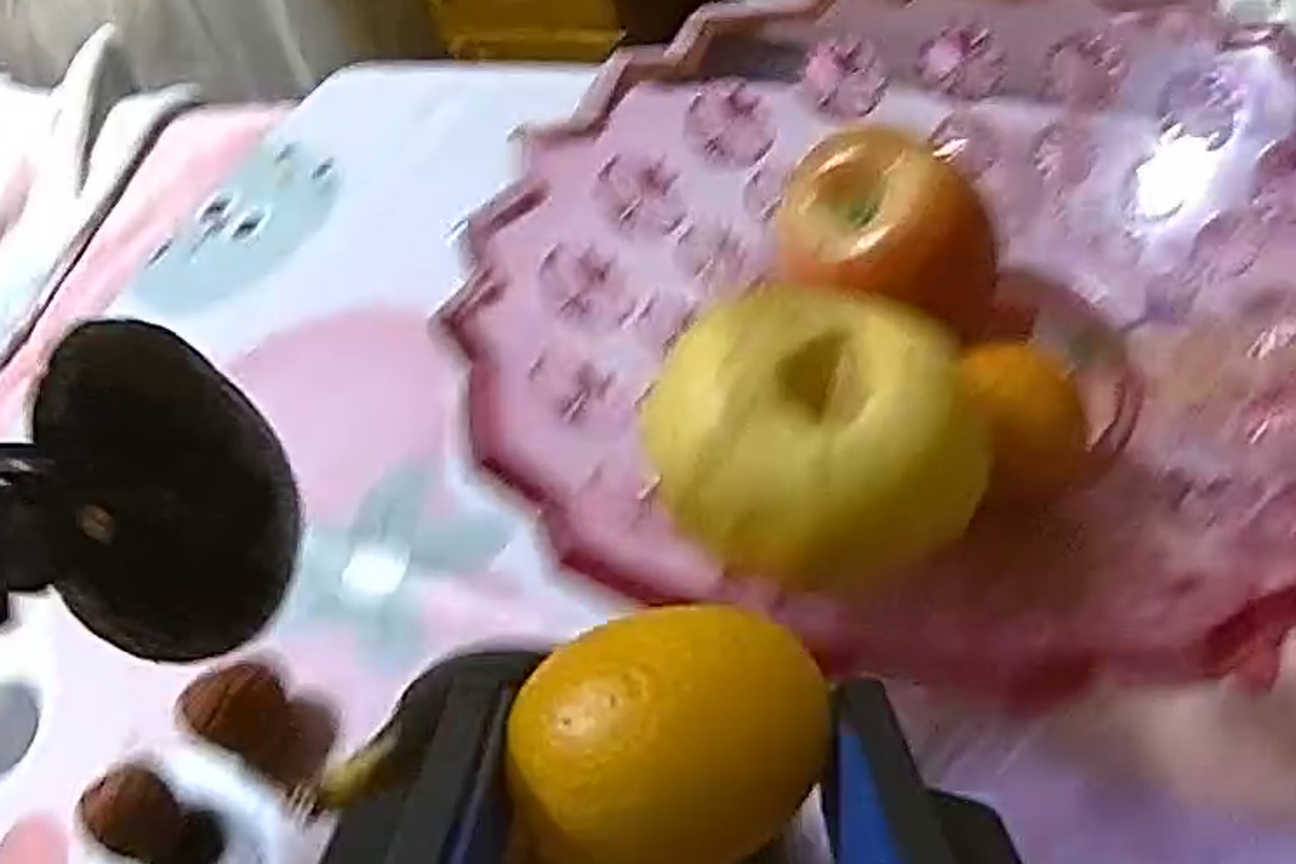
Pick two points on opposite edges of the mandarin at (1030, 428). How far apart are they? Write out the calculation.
Physical span: about 4.1 cm
Edges: (1015, 340), (1043, 501)
Apparent span = sqrt((1043 - 1015)^2 + (501 - 340)^2) = 163 px
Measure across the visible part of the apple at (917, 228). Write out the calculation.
Physical span: about 6.5 cm
Edges: (784, 186), (998, 254)
Apparent span = sqrt((998 - 784)^2 + (254 - 186)^2) = 225 px
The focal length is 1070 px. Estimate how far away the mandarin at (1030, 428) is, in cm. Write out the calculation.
Depth = focal length * physical span / apparent span = 1070 * 4.1 / 163 = 26.9 cm
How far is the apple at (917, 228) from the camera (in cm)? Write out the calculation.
Depth = focal length * physical span / apparent span = 1070 * 6.5 / 225 = 30.9 cm
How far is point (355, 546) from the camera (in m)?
0.323
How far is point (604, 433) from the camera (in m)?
0.270
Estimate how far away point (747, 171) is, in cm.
34.8
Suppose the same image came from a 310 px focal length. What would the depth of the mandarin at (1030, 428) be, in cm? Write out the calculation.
Depth = focal length * physical span / apparent span = 310 * 4.1 / 163 = 7.8 cm
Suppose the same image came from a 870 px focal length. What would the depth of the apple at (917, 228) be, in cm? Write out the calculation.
Depth = focal length * physical span / apparent span = 870 * 6.5 / 225 = 25.1 cm
